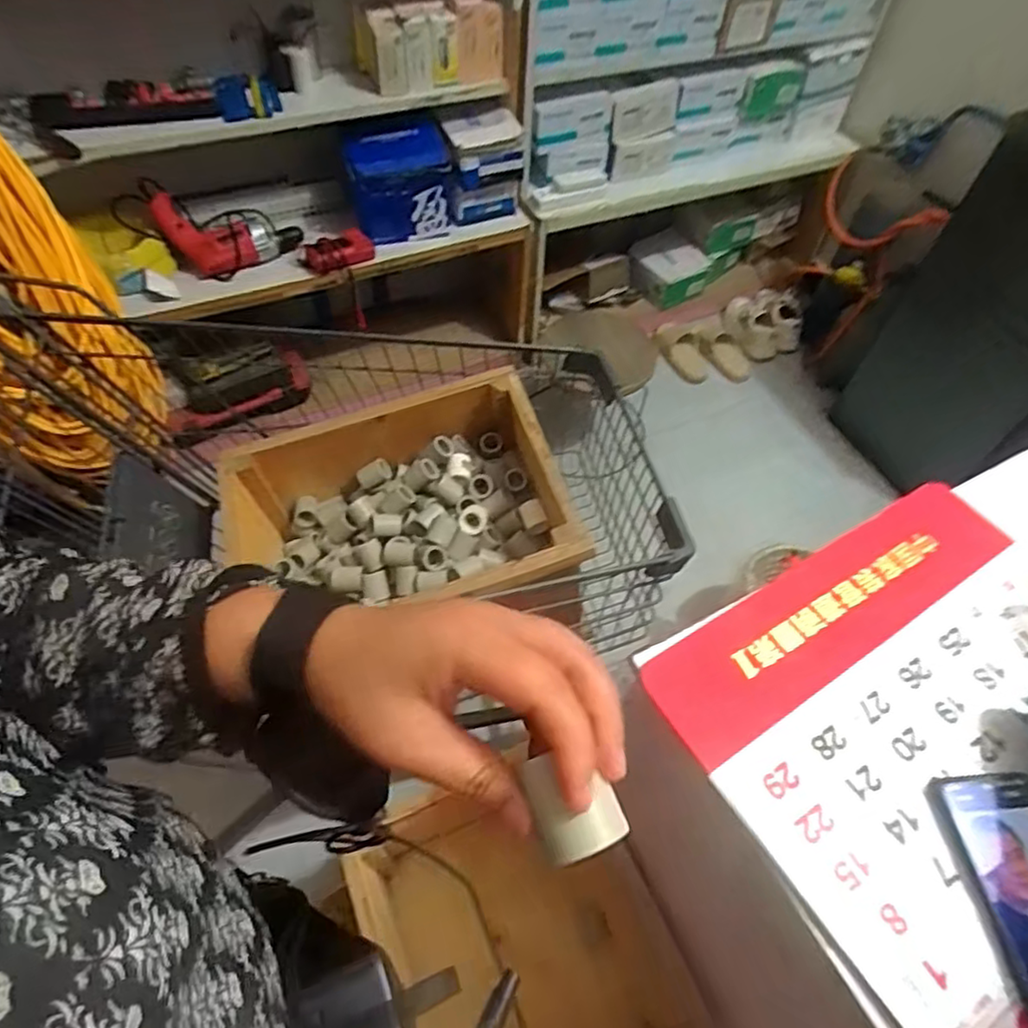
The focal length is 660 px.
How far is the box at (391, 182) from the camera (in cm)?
143.7
